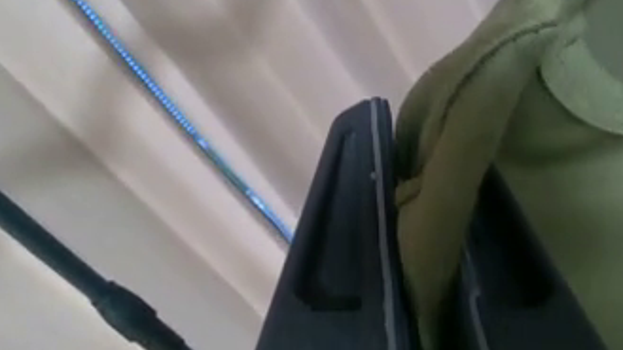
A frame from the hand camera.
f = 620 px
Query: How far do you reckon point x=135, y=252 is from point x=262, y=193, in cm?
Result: About 18.8 centimetres
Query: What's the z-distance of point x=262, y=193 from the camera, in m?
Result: About 0.809 metres
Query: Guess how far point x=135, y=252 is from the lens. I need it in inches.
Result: About 32.9 inches
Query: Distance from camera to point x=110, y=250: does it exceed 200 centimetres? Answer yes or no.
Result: No
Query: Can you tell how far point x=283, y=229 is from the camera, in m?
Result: About 0.848 metres
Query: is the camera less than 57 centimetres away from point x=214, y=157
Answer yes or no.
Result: No
